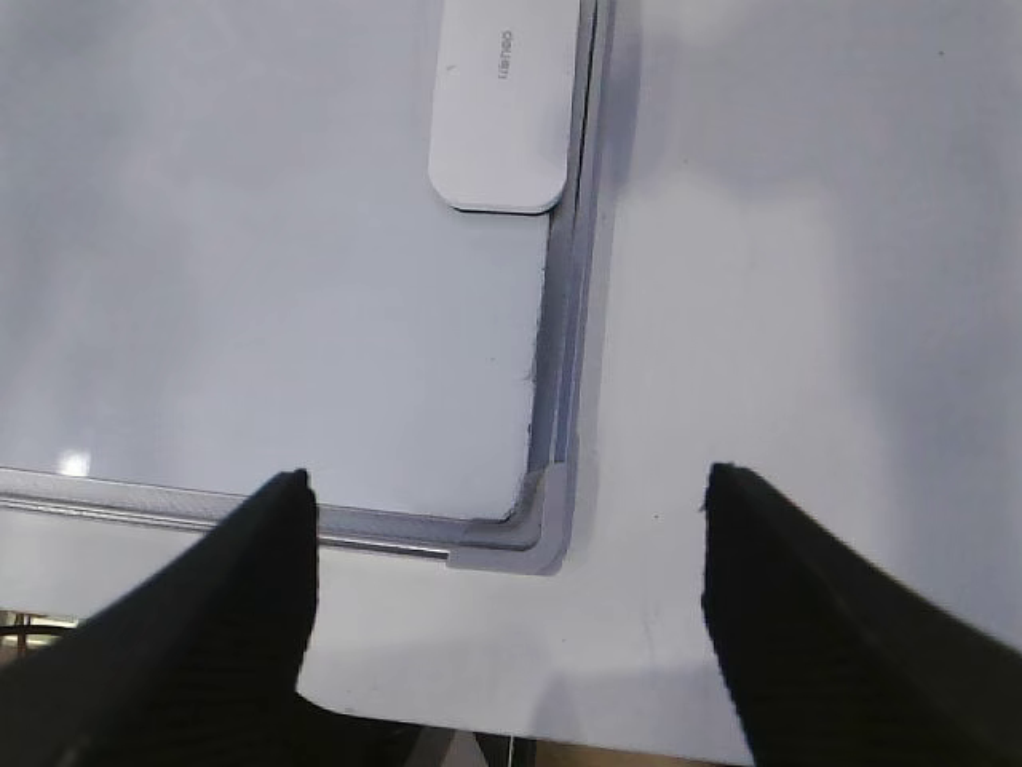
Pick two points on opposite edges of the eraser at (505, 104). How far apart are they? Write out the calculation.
Real span ≈ 6.0 cm
Endpoints: (434, 99), (571, 110)
Span in pixels = √((571 − 434)² + (110 − 99)²) = 137 px
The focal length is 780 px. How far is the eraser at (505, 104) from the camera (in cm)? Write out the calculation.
Distance = focal length × real span / span in pixels = 780 × 6.0 / 137 = 34.2 cm
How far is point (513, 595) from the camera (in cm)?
34.1
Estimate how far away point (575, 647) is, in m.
0.335
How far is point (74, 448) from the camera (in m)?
0.360
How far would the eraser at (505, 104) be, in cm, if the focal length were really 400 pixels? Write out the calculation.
Distance = focal length × real span / span in pixels = 400 × 6.0 / 137 = 17.5 cm
